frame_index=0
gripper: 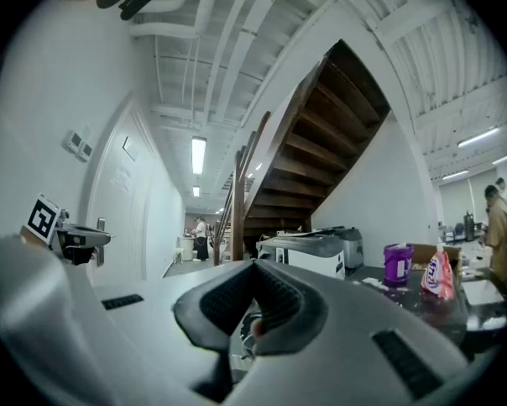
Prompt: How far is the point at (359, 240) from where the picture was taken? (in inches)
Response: 45.0 inches.

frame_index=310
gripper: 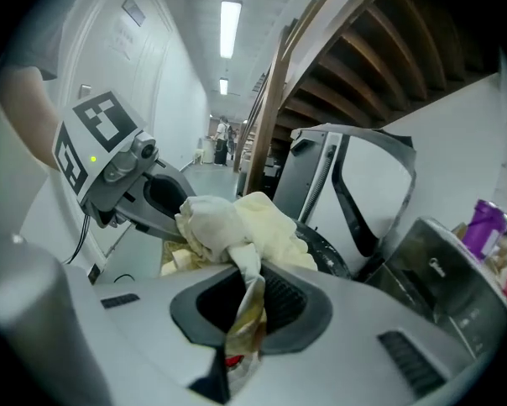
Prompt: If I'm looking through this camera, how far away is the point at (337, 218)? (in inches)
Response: 18.1 inches.

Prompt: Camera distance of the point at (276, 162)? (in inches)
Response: 68.2 inches.

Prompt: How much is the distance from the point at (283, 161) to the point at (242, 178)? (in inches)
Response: 25.2 inches.

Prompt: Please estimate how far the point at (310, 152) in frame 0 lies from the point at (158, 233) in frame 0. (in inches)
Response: 109.0 inches.

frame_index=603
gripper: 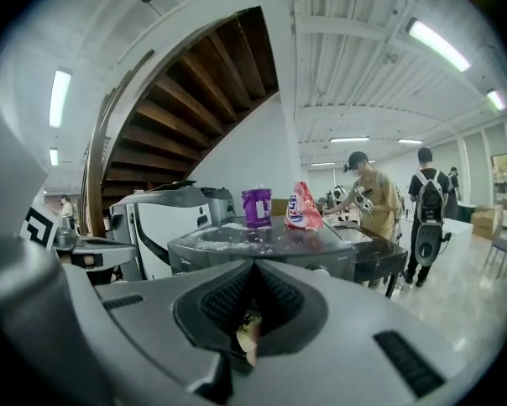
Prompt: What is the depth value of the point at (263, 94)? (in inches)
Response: 54.7 inches.

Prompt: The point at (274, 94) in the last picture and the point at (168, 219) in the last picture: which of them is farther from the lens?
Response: The point at (274, 94) in the last picture.

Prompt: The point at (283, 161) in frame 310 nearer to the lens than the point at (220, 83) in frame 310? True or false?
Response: True.

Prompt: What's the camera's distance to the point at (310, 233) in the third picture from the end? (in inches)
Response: 35.8 inches.

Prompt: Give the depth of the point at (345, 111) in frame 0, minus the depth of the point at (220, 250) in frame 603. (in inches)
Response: 22.0 inches.

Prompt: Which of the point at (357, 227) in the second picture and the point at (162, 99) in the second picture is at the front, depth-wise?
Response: The point at (357, 227) in the second picture.

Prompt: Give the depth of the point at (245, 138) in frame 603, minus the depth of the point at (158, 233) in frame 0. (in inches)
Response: -16.5 inches.

